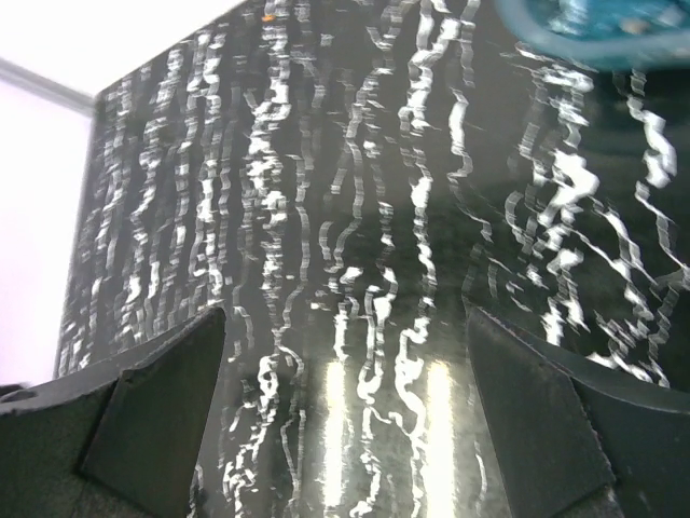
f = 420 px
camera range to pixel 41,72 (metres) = 0.793
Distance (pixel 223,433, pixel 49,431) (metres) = 0.461
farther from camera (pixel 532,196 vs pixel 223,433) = pixel 223,433
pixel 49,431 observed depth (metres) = 0.062
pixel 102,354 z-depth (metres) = 0.664
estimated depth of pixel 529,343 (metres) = 0.108
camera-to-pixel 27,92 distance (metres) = 0.786
